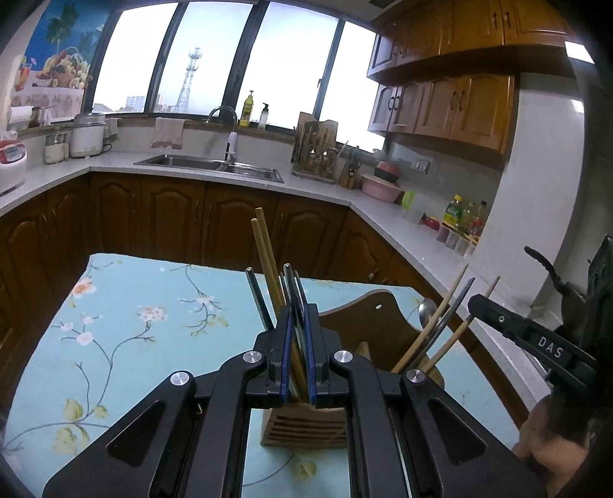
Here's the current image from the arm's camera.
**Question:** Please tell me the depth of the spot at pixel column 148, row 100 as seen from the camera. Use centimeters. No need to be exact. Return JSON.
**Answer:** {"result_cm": 127}

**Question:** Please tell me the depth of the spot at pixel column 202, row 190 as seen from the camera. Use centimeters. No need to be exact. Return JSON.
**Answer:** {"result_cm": 104}

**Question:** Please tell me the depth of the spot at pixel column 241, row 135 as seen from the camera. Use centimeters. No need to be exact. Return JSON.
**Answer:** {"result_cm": 143}

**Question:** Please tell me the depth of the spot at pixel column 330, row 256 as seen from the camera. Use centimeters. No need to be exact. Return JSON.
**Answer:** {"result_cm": 132}

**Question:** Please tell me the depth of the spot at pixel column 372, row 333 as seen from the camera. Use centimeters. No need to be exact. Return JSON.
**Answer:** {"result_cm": 19}

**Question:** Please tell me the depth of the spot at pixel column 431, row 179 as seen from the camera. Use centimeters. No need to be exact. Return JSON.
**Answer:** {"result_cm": 128}

